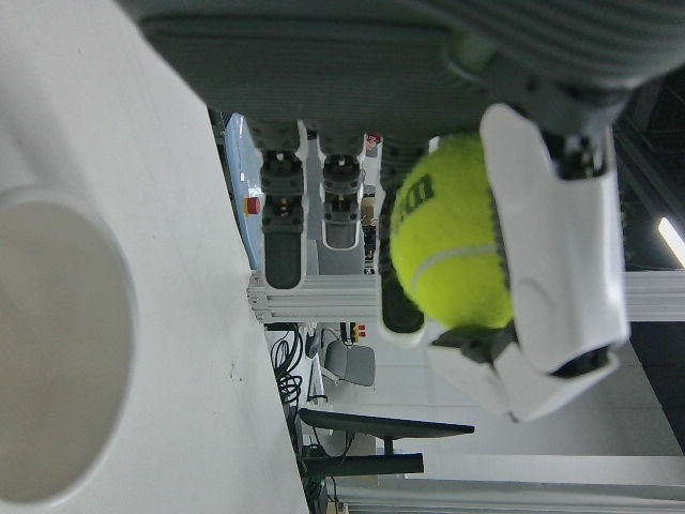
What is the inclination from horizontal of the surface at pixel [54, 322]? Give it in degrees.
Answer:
approx. 86°
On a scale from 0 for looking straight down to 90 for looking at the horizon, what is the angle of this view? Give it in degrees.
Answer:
approx. 85°
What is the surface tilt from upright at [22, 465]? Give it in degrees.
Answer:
approx. 8°
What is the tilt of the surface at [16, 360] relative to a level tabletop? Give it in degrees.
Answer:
approx. 89°
